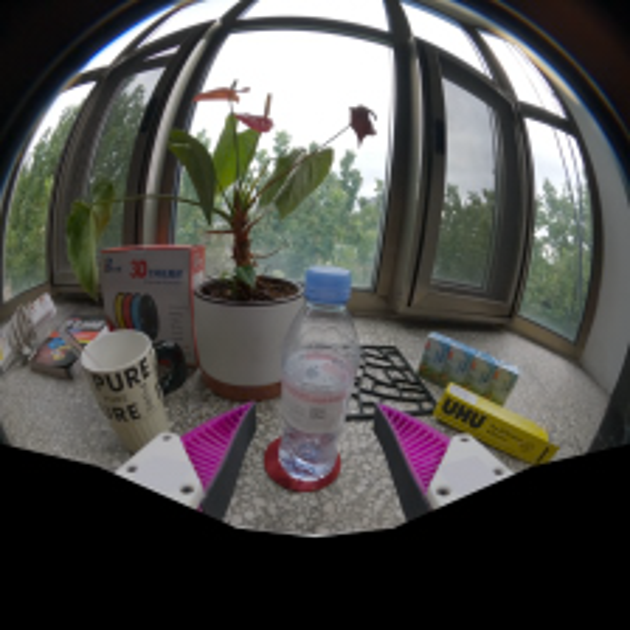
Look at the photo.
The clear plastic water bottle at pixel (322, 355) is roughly 4.8 centimeters across.
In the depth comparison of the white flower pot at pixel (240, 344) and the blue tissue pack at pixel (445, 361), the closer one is the white flower pot.
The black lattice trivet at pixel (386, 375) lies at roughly 44.8 centimeters from the camera.
